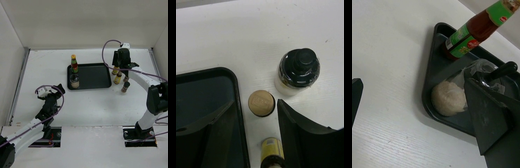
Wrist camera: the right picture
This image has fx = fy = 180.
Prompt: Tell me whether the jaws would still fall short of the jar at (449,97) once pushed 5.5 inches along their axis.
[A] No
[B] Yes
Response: A

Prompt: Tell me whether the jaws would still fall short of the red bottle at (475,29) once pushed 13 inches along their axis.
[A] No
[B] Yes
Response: A

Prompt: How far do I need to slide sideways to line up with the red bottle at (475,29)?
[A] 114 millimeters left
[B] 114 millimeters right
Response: B

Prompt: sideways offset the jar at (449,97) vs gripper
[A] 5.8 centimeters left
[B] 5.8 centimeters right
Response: B

